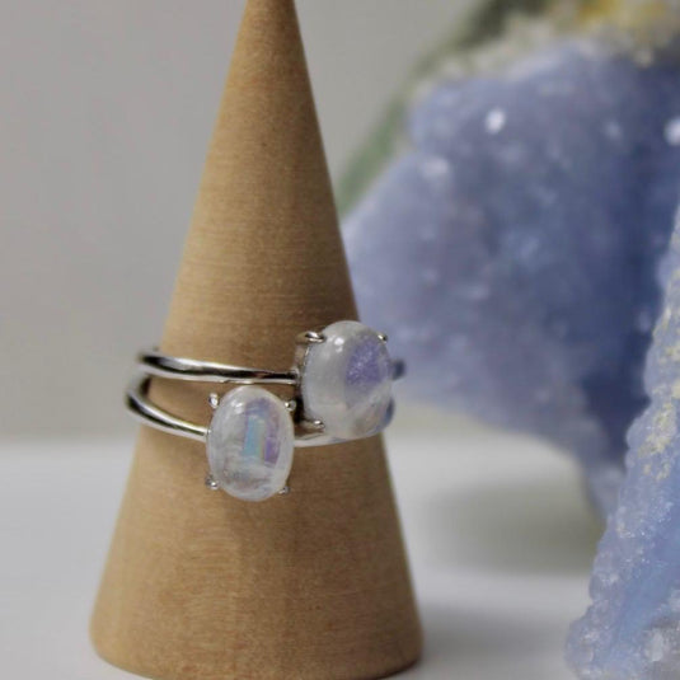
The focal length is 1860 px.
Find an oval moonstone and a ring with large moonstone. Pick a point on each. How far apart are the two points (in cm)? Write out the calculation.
Oval moonstone: pixel (347, 380), depth ≈ 13.7 cm
Ring with large moonstone: pixel (271, 421), depth ≈ 13.5 cm
Difference in the image plane ≈ 0.6 cm
Depth difference = 13.7 − 13.5 = 0.2 cm
Total distance = √(difference in the image plane² + depth difference²) = √(0.6² + 0.2²) = 0.6 cm
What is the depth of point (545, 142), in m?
0.19
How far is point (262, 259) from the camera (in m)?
0.14
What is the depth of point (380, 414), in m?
0.14
